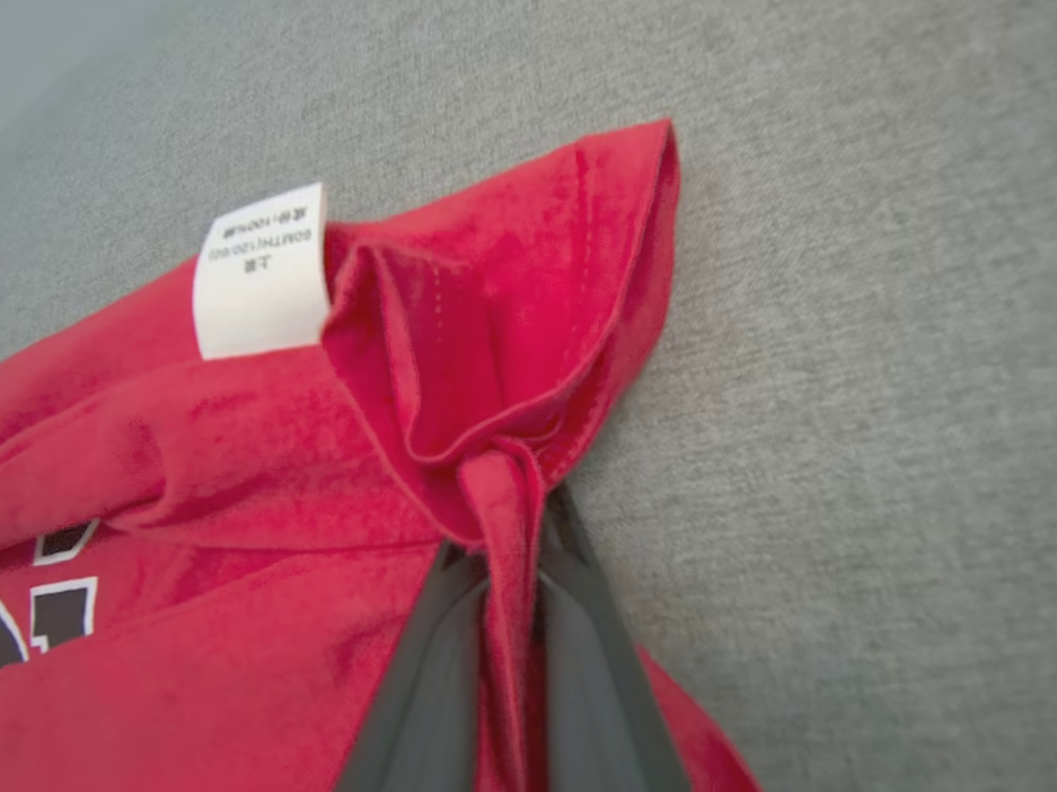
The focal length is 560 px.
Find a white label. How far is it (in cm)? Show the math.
Pixel: (258, 273)
Edges: (257, 202), (263, 352)
Size in the image = √((263 − 257)² + (352 − 202)²) = 150 px
Physical size ≈ 2.9 cm
Depth = focal length × physical size ÷ size in the image = 560 × 2.9 ÷ 150 = 10.8 cm
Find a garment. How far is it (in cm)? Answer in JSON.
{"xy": [123, 455], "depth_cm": 11.2}
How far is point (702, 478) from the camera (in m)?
0.087
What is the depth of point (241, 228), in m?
0.104
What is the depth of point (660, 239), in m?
0.093
